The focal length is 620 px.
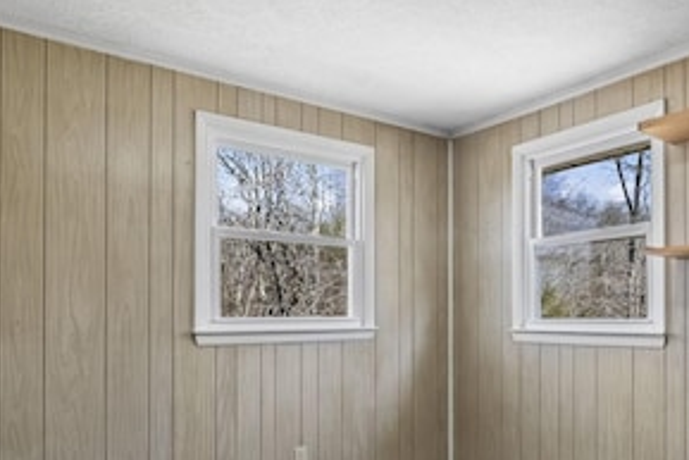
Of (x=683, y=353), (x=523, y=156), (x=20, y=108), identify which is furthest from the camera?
(x=523, y=156)

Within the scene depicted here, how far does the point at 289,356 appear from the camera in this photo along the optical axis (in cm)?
355

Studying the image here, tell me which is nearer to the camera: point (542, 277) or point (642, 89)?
point (642, 89)

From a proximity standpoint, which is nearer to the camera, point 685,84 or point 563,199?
point 685,84

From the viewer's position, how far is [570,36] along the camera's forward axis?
283cm

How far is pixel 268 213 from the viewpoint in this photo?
3.69 metres

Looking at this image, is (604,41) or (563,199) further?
(563,199)

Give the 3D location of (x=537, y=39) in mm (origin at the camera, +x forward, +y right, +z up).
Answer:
(2876, 901, 857)

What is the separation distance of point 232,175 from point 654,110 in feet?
7.25

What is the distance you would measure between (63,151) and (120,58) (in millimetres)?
533

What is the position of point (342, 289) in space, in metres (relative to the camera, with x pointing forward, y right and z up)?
(3.85, 0.01, -0.38)

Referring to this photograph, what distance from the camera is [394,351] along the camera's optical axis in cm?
389

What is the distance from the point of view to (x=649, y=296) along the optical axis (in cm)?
281

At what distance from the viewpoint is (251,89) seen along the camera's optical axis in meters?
3.67

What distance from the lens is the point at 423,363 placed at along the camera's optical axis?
4.00 meters

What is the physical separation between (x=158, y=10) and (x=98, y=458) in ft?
6.51

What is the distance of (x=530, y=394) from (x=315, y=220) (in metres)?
1.64

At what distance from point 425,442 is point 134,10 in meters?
2.80

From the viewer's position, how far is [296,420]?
3515 mm

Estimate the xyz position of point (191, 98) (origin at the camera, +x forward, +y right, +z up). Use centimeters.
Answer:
(350, -71, 62)

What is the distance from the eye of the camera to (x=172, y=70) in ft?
11.4

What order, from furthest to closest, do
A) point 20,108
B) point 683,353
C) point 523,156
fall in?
point 523,156, point 20,108, point 683,353

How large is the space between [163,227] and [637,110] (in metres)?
2.42
